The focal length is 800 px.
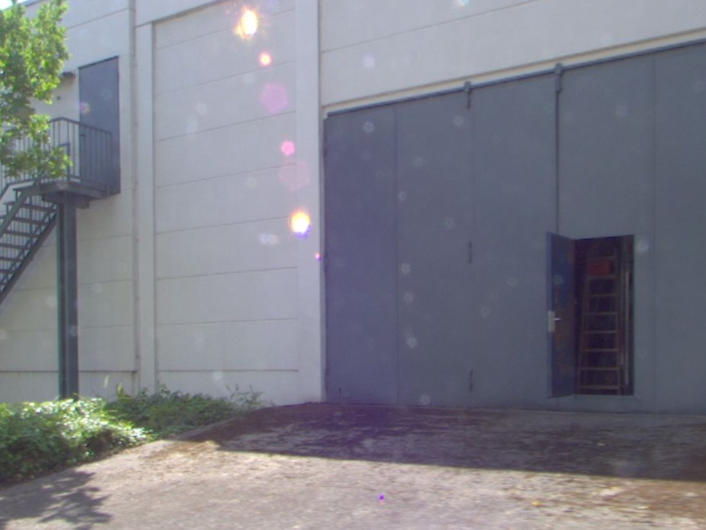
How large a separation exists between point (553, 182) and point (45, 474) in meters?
6.81

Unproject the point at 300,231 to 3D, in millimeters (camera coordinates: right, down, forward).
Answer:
(-787, -477, 12179)

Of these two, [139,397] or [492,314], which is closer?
[492,314]

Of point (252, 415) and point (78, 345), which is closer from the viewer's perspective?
point (252, 415)

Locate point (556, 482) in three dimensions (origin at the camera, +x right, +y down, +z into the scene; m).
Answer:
(1.63, 1.66, 6.27)

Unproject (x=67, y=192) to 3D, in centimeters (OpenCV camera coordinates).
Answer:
(-484, -117, 1379)

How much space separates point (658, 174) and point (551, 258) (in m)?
1.59

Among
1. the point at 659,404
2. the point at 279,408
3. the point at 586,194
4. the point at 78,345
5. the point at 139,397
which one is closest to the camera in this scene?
the point at 659,404

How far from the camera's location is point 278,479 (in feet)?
23.1

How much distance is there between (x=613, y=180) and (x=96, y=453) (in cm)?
680

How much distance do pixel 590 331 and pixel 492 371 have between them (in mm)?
2116

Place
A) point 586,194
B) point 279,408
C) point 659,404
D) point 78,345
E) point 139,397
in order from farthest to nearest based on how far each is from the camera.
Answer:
point 78,345, point 139,397, point 279,408, point 586,194, point 659,404

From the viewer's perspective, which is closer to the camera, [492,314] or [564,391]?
[564,391]

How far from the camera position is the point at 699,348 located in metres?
9.22

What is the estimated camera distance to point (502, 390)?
10.4 m

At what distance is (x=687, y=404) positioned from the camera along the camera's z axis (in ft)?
30.3

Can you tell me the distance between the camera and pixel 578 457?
23.4ft

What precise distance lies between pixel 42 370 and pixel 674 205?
1138cm

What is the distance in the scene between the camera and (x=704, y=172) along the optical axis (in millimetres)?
9434

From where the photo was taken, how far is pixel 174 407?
11398 mm

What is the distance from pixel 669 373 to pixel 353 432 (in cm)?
377

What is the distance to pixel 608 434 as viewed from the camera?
8.00 meters

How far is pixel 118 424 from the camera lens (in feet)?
30.0
